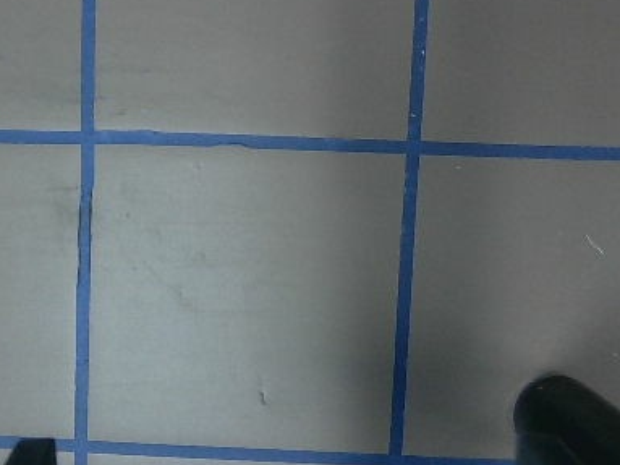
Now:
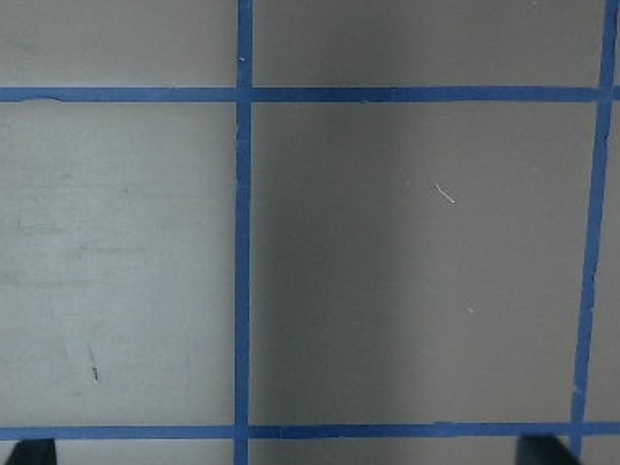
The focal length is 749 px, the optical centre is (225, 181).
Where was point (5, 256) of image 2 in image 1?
[188, 285]
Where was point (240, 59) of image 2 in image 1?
[411, 115]
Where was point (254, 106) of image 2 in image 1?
[422, 158]
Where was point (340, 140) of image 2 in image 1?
[500, 191]
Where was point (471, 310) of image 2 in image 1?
[617, 355]
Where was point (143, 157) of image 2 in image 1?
[319, 201]
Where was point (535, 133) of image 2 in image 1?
out of view
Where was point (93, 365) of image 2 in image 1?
[261, 390]
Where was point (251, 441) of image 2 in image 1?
out of view
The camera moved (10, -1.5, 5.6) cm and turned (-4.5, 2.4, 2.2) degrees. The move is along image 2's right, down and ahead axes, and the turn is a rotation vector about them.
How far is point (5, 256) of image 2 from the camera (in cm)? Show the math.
In image 1: (188, 285)
Lens distortion: small
Without the rotation = (188, 285) rotated by (4.5, -2.4, -2.2) degrees = (160, 228)
Disparity in x = 160 - 5 = 155 px
Pixels from centre = 160 - 225 = -65 px
Depth = (focal length × move right - pixels from centre × move ahead) / disparity = (749 × 10 - (-65) × 5.6) / 155 = (7490 - (-364)) / 155 = 7854 / 155 = 50.7 cm
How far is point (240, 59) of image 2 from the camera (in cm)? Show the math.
In image 1: (411, 115)
Lens distortion: small
Without the rotation = (411, 115) rotated by (4.5, -2.4, -2.2) degrees = (376, 50)
Disparity in x = 376 - 240 = 136 px
Pixels from centre = 376 - 225 = 151 px
Depth = (focal length × move right - pixels from centre × move ahead) / disparity = (749 × 10 - 151 × 5.6) / 136 = (7490 - 845.6) / 136 = 6644.4 / 136 = 48.9 cm
